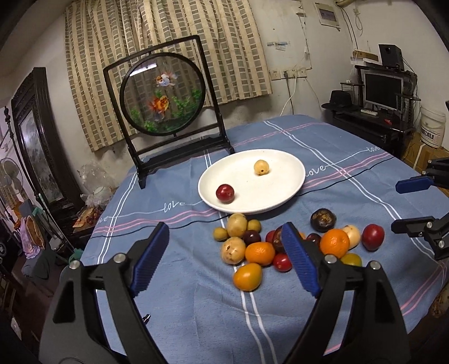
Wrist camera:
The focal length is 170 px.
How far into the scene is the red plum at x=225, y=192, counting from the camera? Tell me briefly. I'd say 35.7 centimeters.
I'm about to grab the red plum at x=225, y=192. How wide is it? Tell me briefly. Around 3.9 centimeters, I'd say.
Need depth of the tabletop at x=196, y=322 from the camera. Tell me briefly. The camera is 16.8 centimeters from the tabletop at x=196, y=322.
